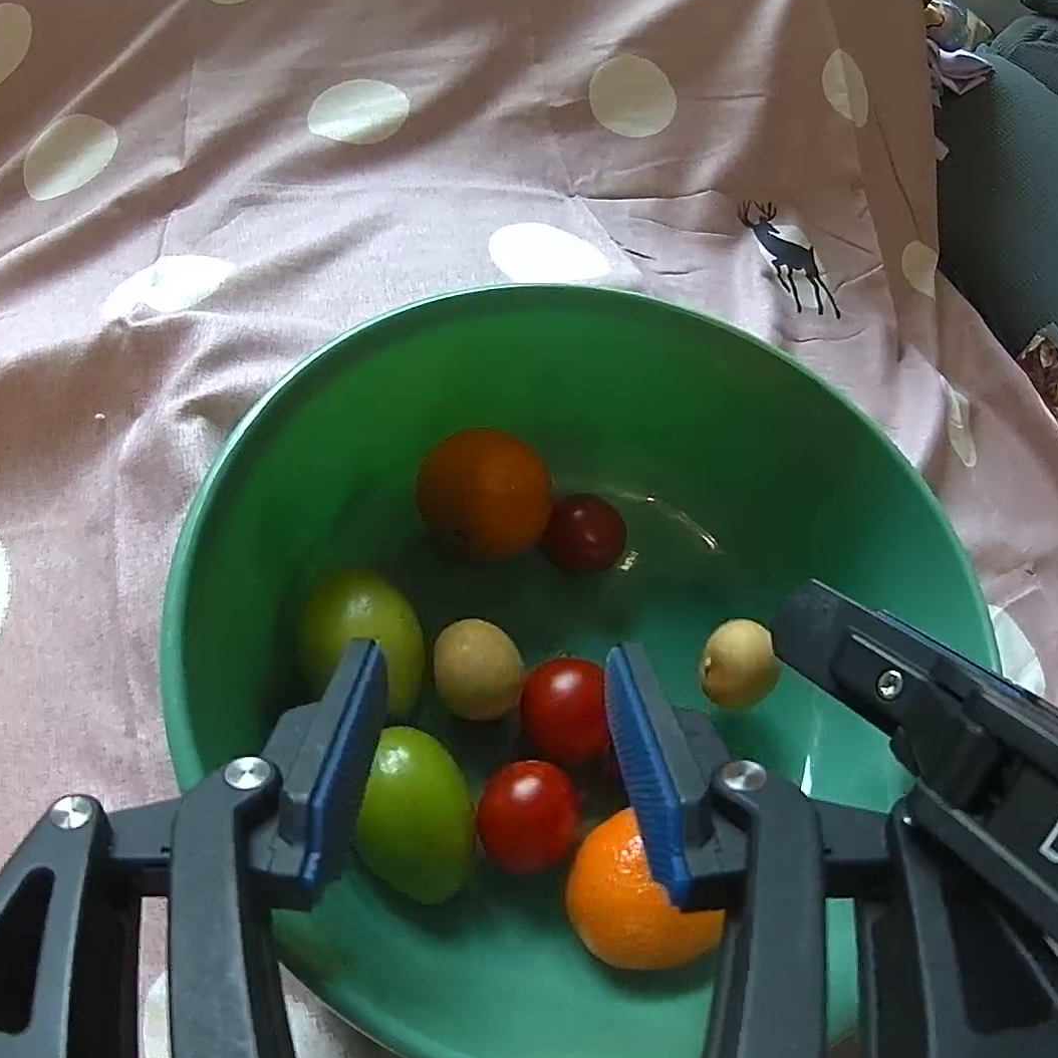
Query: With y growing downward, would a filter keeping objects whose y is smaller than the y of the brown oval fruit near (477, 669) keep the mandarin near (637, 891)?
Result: no
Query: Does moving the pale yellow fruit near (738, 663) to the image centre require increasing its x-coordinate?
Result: no
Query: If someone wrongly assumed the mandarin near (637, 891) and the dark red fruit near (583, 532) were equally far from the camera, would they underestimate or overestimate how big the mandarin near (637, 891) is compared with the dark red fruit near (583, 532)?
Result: overestimate
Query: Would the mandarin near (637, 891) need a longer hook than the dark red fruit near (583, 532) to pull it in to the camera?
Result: no
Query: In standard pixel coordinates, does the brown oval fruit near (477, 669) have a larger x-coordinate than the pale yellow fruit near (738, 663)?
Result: no
